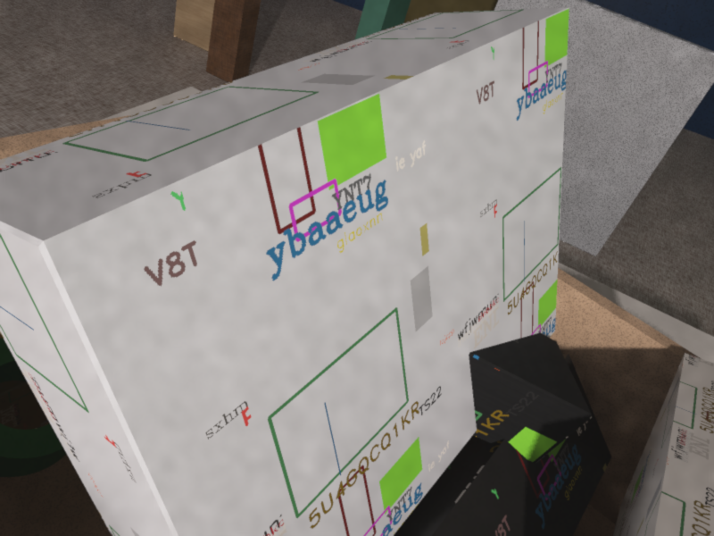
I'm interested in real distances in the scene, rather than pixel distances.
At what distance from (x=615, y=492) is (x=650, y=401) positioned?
68 millimetres

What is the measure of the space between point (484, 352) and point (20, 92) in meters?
1.890

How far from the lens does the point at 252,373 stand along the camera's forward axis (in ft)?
0.425

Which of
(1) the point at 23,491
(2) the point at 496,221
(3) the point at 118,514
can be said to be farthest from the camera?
(1) the point at 23,491

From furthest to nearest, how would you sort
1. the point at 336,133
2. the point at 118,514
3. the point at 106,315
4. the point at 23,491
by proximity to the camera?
1. the point at 23,491
2. the point at 118,514
3. the point at 336,133
4. the point at 106,315

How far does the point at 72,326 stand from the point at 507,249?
162 millimetres

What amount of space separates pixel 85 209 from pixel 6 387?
0.206 meters

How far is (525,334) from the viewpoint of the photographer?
0.837 ft

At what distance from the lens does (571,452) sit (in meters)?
0.276

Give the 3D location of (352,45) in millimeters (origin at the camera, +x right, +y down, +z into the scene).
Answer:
(-2, -79, 205)

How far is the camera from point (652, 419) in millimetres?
304

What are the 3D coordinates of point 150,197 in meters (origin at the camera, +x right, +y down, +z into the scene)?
(-0.036, -0.012, 0.100)

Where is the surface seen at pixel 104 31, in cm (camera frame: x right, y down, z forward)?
(-96.2, -90.1, 220.5)

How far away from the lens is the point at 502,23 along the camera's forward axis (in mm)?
201

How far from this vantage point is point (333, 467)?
163 mm

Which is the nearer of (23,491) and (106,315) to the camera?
(106,315)

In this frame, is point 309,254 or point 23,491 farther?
point 23,491

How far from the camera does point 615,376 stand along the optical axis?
308 millimetres

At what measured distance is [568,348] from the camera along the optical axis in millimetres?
319

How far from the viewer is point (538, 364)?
9.51 inches

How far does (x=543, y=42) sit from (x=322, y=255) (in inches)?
4.90

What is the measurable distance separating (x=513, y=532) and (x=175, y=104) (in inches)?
7.90

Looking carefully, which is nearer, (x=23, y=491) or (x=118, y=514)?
(x=118, y=514)
